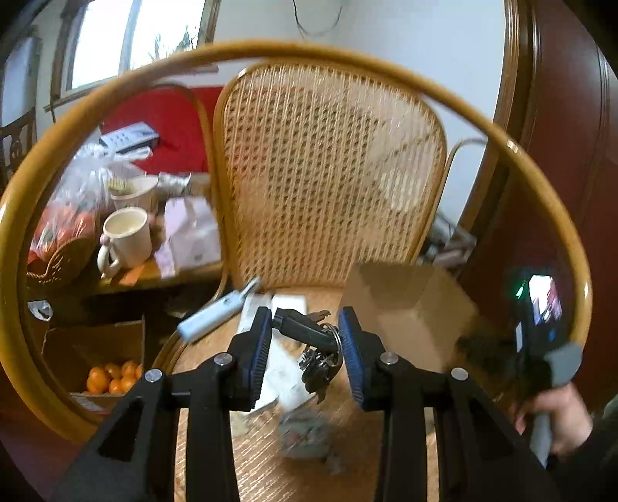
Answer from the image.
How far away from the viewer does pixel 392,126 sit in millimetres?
326

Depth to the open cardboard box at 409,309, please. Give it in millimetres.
398

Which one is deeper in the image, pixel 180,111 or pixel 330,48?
pixel 180,111

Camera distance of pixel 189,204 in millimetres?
445

